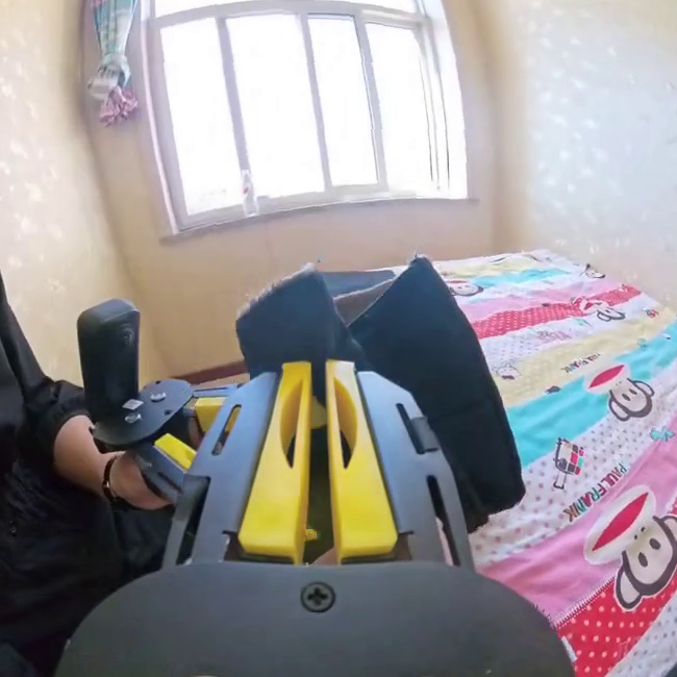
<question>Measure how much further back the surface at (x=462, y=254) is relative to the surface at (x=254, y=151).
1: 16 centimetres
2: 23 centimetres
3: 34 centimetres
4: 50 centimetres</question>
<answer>4</answer>
